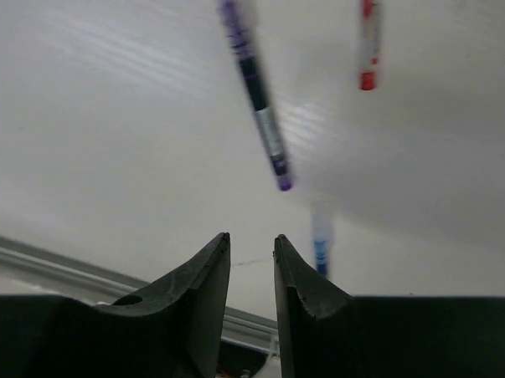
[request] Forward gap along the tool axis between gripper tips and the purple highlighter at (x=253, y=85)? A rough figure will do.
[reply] Something like 71 mm.
